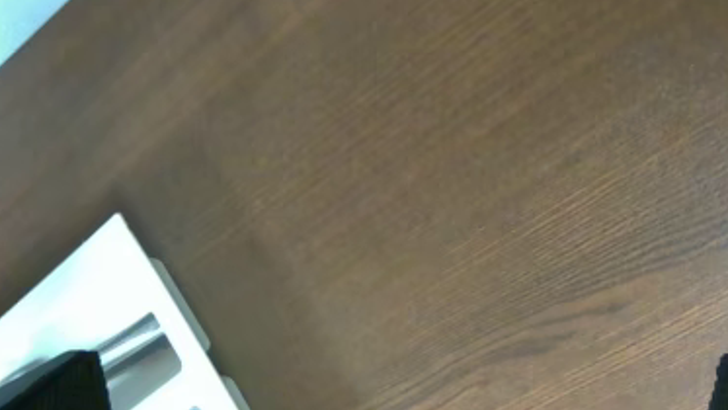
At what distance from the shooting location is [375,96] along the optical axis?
1.397 feet

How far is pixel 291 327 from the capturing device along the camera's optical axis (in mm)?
457

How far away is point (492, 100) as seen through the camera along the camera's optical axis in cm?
39.7

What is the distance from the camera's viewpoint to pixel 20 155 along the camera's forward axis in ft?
1.794

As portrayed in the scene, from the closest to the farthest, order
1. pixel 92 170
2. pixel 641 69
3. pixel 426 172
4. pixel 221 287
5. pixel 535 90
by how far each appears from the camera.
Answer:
pixel 641 69 < pixel 535 90 < pixel 426 172 < pixel 221 287 < pixel 92 170

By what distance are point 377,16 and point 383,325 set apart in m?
0.208

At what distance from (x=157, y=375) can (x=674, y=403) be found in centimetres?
35.7

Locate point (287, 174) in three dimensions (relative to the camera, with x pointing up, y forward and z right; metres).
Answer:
(0.022, 0.453, -0.053)

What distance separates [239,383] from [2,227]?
10.06 inches

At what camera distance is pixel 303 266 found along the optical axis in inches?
17.78

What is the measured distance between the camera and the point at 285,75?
1.479 ft

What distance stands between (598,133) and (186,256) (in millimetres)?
308

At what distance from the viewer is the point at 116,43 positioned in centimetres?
50.6

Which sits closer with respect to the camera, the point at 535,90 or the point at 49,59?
the point at 535,90

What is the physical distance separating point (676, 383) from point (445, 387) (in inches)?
5.46

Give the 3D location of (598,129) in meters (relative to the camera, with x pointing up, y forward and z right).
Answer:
(0.045, 0.373, 0.142)

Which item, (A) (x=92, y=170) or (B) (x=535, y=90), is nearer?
(B) (x=535, y=90)

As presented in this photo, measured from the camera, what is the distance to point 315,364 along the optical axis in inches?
17.77

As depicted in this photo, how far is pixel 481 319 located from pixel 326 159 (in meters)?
0.149

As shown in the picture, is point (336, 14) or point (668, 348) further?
point (336, 14)

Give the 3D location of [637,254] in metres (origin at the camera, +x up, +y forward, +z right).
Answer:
(-0.029, 0.369, 0.162)

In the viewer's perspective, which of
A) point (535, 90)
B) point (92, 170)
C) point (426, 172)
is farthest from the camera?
point (92, 170)

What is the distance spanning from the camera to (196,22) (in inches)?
18.79
